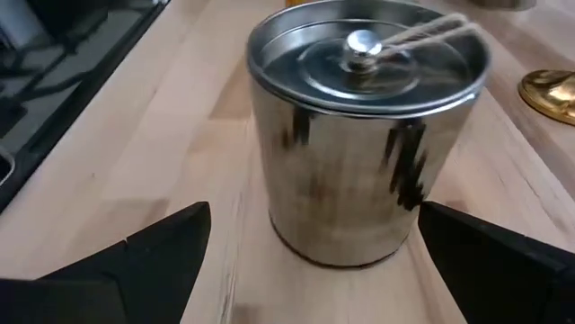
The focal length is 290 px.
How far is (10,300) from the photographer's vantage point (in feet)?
0.124

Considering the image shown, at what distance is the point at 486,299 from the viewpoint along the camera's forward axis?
7.6 centimetres

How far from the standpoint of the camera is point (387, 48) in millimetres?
94

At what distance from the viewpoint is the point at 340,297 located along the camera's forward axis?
13.0 cm

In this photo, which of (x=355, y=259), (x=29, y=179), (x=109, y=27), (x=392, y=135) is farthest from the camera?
(x=109, y=27)

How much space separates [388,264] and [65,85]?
1.003 ft

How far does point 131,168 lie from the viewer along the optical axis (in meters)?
0.190

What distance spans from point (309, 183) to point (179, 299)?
5.2 cm

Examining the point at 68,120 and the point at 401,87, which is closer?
the point at 401,87

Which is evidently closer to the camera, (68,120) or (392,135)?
(392,135)

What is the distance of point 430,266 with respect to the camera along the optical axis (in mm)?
138

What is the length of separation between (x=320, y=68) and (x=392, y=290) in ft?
0.337

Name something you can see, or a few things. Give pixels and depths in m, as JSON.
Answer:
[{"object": "tin", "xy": [364, 126], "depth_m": 0.074}]

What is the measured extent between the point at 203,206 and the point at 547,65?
1.018ft

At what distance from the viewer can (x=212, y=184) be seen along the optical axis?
7.01 inches

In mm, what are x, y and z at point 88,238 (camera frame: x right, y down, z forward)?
(-111, 41, 156)

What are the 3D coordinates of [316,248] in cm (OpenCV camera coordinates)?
(1.0, 3.7, 12.6)

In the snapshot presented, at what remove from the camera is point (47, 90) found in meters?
0.257
